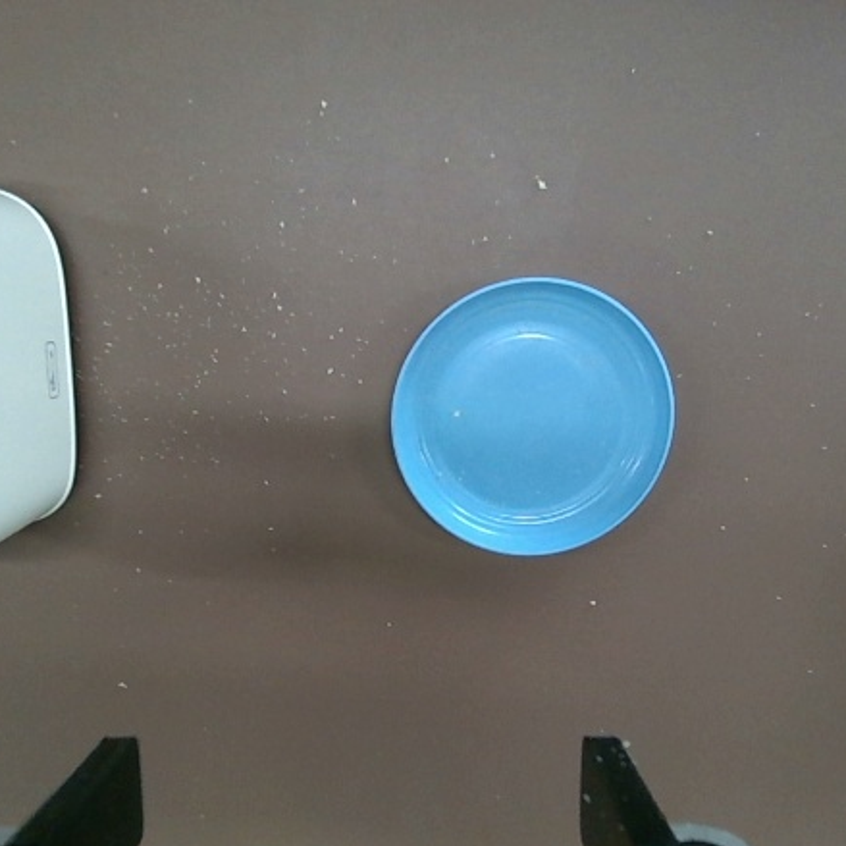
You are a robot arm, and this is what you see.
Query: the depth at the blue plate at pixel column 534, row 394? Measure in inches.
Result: 21.1 in.
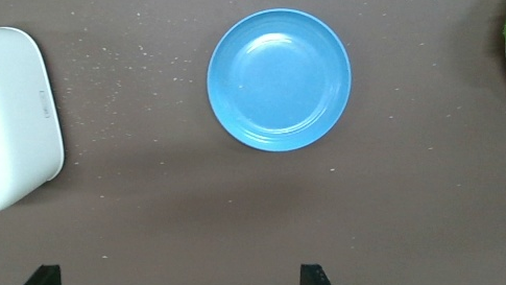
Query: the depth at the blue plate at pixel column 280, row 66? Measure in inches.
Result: 22.6 in.
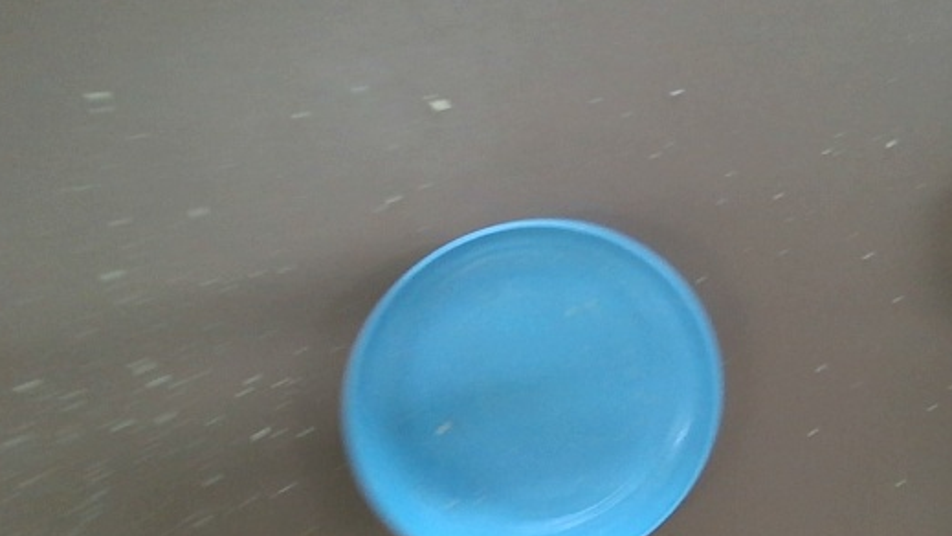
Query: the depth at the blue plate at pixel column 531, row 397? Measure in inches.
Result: 15.4 in.
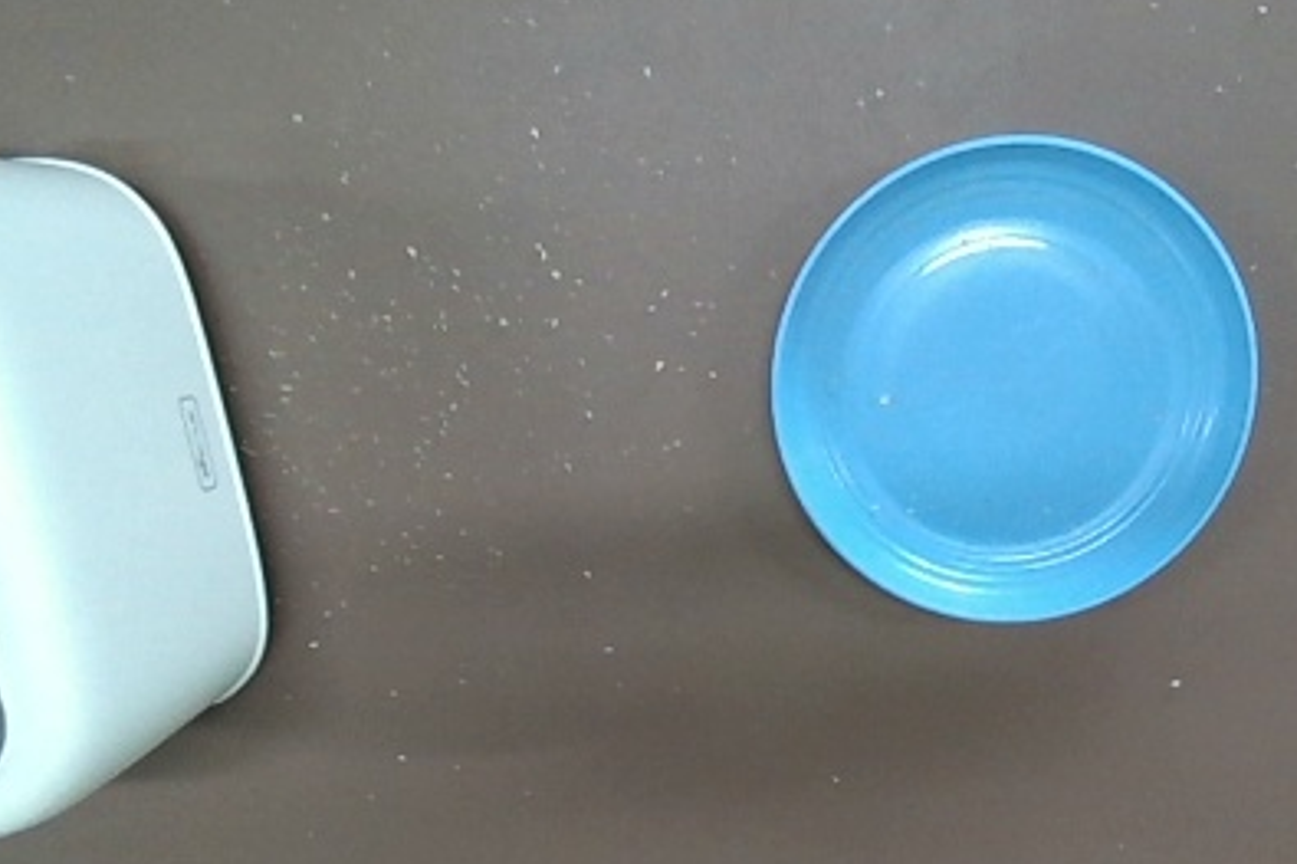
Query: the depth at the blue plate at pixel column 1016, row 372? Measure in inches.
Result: 21.0 in.
